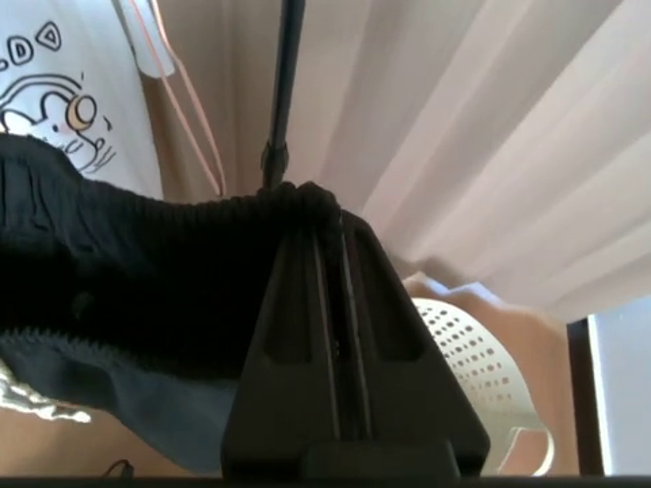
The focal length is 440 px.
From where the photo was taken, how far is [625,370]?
120.8 cm

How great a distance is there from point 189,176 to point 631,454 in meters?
1.284

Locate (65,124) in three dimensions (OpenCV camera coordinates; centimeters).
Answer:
(-37.8, -17.5, 61.2)

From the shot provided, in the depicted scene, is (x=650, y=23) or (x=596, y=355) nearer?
(x=650, y=23)

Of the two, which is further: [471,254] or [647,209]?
[471,254]

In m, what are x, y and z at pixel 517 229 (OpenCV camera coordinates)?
(0.455, -0.034, 1.092)

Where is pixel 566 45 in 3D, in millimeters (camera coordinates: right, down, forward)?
(330, -274, 630)

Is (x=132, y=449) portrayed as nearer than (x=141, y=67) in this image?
No

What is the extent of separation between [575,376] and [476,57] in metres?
1.091

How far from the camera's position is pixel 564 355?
55.86 inches

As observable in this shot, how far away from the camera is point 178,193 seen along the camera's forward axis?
41.36 inches

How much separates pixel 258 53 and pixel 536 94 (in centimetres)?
45.6

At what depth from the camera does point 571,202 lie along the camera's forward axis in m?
0.962

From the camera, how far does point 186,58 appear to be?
0.709 metres

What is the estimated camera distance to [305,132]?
35.79 inches

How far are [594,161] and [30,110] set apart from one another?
93.1 centimetres

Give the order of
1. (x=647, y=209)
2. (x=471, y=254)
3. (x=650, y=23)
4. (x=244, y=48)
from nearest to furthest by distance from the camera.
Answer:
1. (x=650, y=23)
2. (x=244, y=48)
3. (x=647, y=209)
4. (x=471, y=254)

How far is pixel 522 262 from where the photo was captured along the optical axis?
1219 millimetres

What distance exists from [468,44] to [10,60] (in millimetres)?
608

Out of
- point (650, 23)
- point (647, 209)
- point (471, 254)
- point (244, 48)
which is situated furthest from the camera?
point (471, 254)

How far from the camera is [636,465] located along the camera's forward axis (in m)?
1.134

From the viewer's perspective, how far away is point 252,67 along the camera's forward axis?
77.2 cm

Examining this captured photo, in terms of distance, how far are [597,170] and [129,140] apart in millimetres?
859
